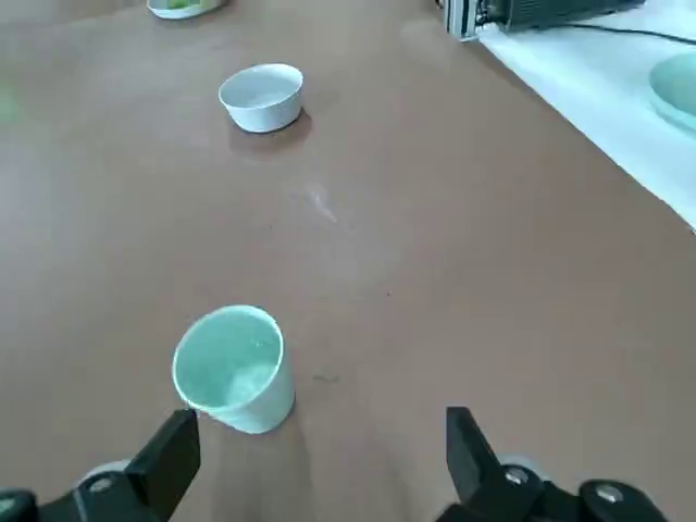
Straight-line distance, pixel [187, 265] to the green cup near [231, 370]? Roughly 15.7 centimetres
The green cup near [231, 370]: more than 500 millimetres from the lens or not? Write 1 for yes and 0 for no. 0
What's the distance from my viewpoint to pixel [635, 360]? Roughly 33.5 centimetres
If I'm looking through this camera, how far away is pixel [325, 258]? Roughly 43.7 centimetres
